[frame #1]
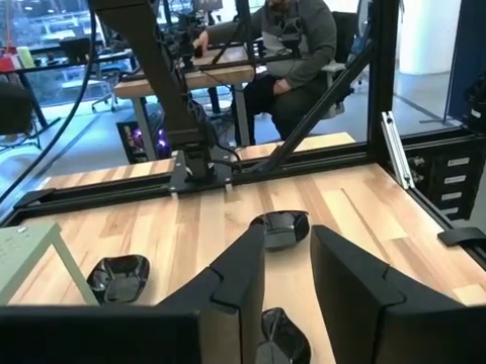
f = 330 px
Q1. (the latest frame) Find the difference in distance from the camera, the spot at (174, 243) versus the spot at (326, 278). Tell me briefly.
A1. 44.2 cm.

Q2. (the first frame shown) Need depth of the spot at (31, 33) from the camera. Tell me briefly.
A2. The spot at (31, 33) sits about 431.6 cm away.

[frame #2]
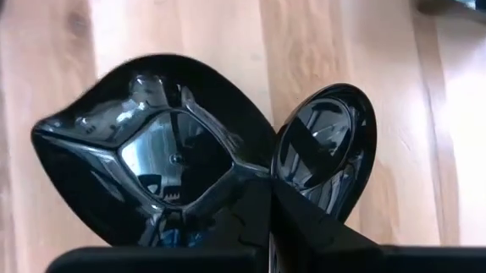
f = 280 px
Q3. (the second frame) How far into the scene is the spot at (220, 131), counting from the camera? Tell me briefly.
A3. 11.1 cm from the camera.

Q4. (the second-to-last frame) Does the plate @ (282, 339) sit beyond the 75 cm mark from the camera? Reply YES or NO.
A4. NO.

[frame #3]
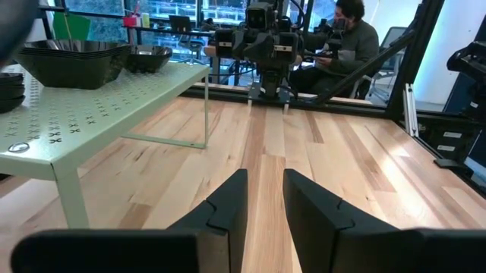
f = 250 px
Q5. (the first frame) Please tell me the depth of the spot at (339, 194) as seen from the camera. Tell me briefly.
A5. It's 58.7 cm away.

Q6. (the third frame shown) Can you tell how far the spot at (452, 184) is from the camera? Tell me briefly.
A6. Roughly 42.4 cm.

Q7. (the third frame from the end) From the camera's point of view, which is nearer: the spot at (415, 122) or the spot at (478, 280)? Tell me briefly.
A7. Going with the spot at (478, 280).

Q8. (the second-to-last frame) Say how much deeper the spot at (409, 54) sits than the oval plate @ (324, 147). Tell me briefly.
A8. My estimate is 5.0 cm.

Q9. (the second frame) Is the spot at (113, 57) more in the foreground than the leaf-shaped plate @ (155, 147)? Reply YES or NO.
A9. NO.

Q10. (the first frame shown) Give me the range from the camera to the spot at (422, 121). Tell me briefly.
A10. Somewhere near 303.3 cm.

